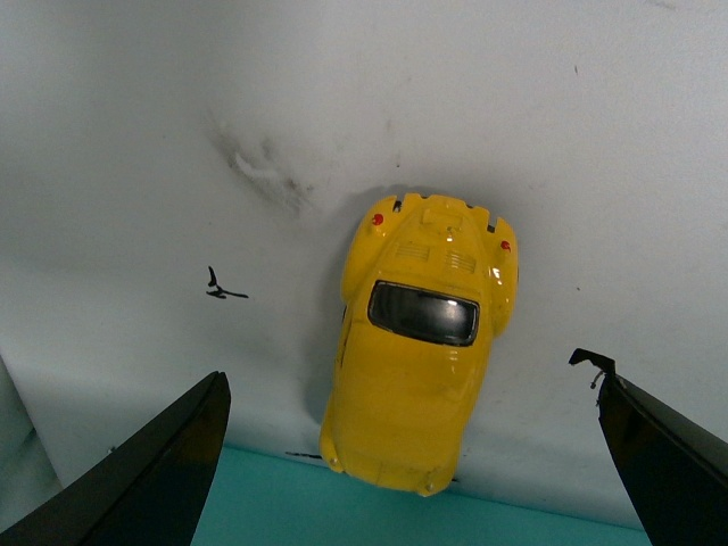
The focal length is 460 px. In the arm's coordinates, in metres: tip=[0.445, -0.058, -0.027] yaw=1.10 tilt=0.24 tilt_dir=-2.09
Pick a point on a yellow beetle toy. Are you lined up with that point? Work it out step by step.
Yellow beetle toy: pixel (421, 342)
Going straight down, the gripper lands at: (408, 355)
Offset right in the picture ≈ 0.003 m
Offset up in the picture ≈ 0.003 m
Picture right, in the arm's axes = (cos(yaw), sin(yaw)) = (cos(1.10), sin(1.10)) = (0.454, 0.891)
Picture up, in the arm's axes = (-sin(yaw), cos(yaw)) = (-0.891, 0.454)
Move = offset right × picture right + offset up × picture up = 0.003 × (0.454, 0.891) + 0.003 × (-0.891, 0.454) = (-0.001, 0.004) m
Goal = tip + move = (0.445, -0.058) + (-0.001, 0.004) = (0.444, -0.054) m
Length of the move = √((-0.001)² + 0.004²) = 0.004 m
Lined up (within 0.02 m)? 0.004 < 0.02, so yes
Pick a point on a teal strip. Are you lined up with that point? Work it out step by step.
Teal strip: pixel (342, 518)
Going straight down, the gripper lands at: (408, 355)
Offset right in the picture ≈ -0.019 m
Offset up in the picture ≈ -0.092 m
Picture right, in the arm's axes = (cos(yaw), sin(yaw)) = (cos(1.10), sin(1.10)) = (0.454, 0.891)
Picture up, in the arm's axes = (-sin(yaw), cos(yaw)) = (-0.891, 0.454)
Move = offset right × picture right + offset up × picture up = -0.019 × (0.454, 0.891) + (-0.092) × (-0.891, 0.454) = (0.073, -0.059) m
Goal = tip + move = (0.445, -0.058) + (0.073, -0.059) = (0.518, -0.117) m
Length of the move = √(0.073² + (-0.059)²) = 0.094 m
Lined up (within 0.02 m)? 0.094 ≥ 0.02, so no
